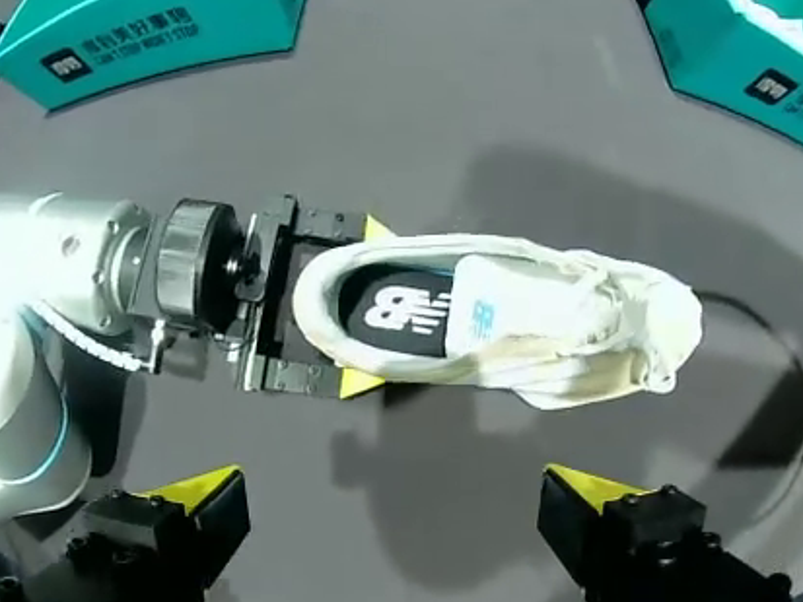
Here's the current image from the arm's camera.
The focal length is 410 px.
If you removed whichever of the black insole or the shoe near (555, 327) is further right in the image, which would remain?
the black insole

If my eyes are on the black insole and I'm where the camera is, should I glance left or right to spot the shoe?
right

